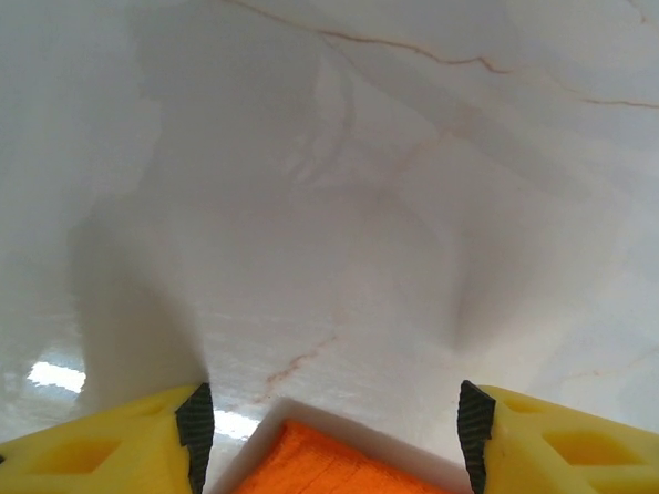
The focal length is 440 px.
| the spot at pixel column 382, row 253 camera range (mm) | 89 |
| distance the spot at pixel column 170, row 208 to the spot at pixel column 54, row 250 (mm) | 21 |
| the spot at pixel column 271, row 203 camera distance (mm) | 81 |
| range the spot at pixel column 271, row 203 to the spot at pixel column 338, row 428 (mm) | 57 |
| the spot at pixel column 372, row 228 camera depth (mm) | 86 |
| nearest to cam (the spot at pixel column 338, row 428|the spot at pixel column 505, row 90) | spot at pixel column 505, row 90 |
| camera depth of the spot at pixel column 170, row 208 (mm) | 77 |
